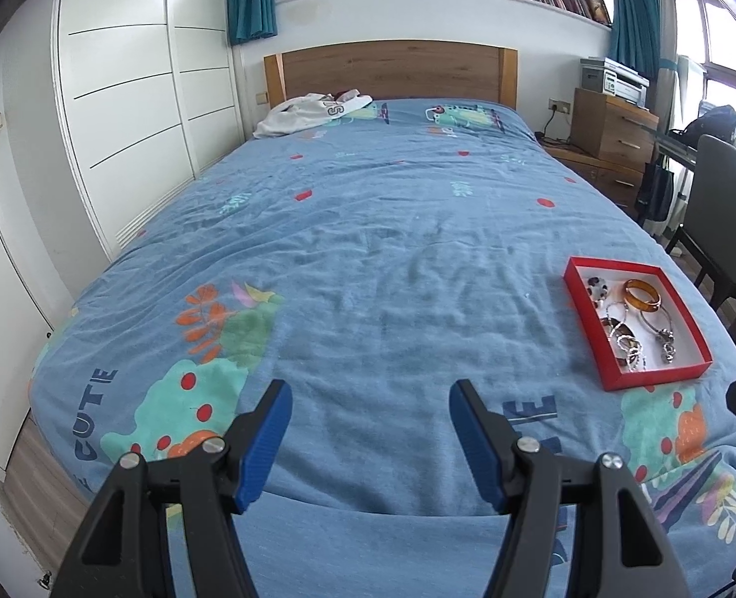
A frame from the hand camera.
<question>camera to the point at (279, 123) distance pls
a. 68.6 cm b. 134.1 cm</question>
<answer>b</answer>
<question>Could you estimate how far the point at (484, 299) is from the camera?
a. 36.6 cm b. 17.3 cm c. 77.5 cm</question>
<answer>a</answer>
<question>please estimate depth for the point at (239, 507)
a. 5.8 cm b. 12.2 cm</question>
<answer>a</answer>
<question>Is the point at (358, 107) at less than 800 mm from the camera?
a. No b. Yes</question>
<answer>a</answer>
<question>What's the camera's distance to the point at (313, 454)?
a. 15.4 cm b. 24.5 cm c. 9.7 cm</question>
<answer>b</answer>
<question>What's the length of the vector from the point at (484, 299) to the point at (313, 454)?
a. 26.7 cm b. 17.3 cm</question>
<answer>a</answer>
